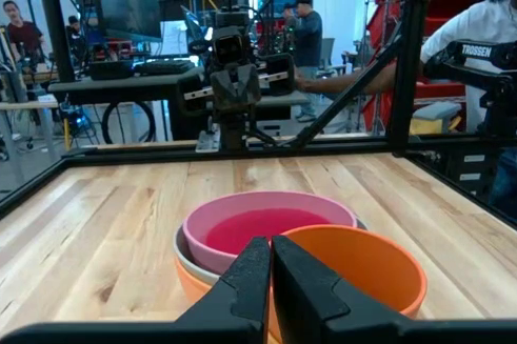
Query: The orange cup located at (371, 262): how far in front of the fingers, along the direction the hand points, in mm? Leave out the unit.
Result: 68
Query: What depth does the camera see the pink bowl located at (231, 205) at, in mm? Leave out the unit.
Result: 363
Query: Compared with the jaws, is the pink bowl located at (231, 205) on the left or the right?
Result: left
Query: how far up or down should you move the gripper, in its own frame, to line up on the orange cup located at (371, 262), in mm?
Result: down: 45
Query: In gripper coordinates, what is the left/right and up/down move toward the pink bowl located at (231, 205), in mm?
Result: left: 20, down: 81
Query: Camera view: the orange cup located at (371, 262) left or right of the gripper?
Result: right
